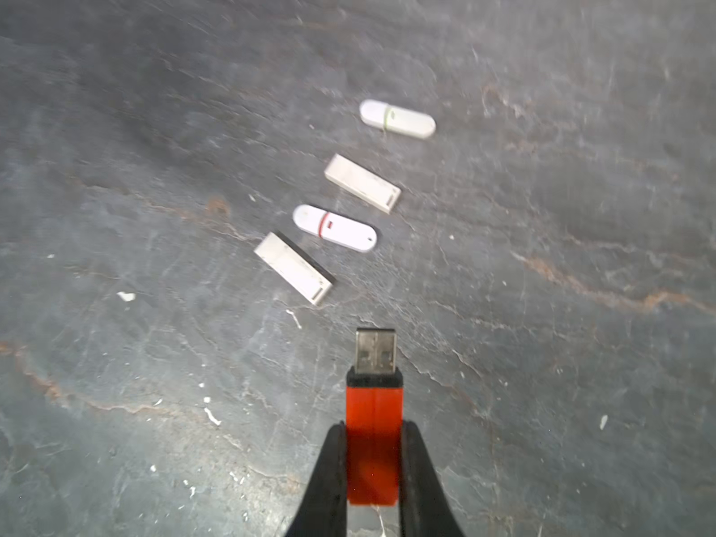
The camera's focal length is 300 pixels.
Q1. Which one is closer to the lens, the spot at (x=156, y=143) or the red USB drive at (x=374, y=408), in this image?
A1. red USB drive at (x=374, y=408)

Q2. Can you tell if the spot at (x=107, y=72) is closer to the camera than the spot at (x=335, y=238)? Reply YES or NO.
A2. NO

Q3. The spot at (x=452, y=125) — depth in cm? Number only.
A3. 23.9

Q4. How far apart are the red USB drive at (x=374, y=408) and the spot at (x=684, y=411) in real space, point to point in cm? Number only.
A4. 22.8

Q5. how far is the spot at (x=577, y=443) from the spot at (x=189, y=364) in real life
I need it in cm. Number only.
A5. 25.0

Q6. Compute the norm of the vector from the spot at (x=452, y=125) to the spot at (x=107, y=72). I need it in cm. Number only.
A6. 29.3

